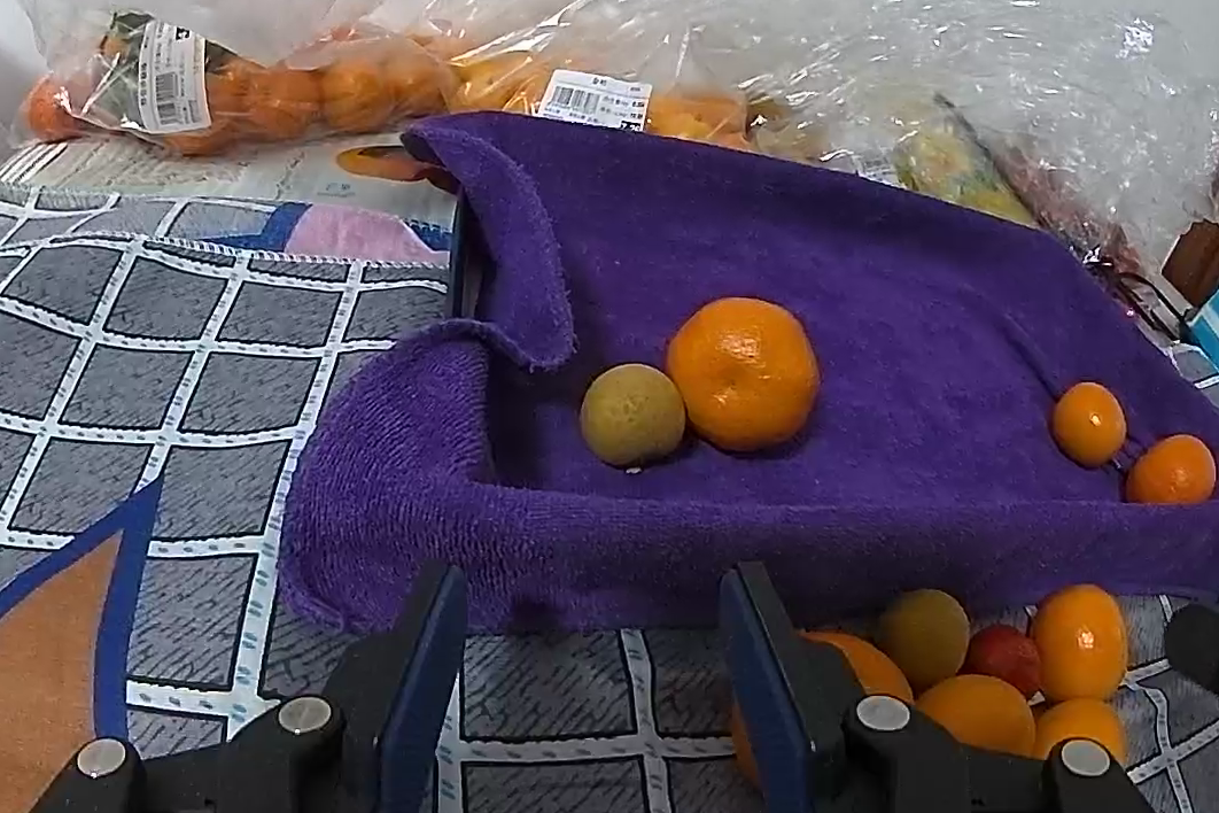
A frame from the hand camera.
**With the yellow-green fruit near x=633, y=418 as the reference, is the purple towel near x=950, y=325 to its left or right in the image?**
right

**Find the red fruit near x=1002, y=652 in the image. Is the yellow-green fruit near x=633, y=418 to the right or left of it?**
left

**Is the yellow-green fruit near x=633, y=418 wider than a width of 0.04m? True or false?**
false

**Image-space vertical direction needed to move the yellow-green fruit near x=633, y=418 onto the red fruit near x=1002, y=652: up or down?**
down

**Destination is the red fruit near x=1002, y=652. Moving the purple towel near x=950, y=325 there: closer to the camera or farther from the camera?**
closer

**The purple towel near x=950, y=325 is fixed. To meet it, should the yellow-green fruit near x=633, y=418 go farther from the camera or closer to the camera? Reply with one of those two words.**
farther

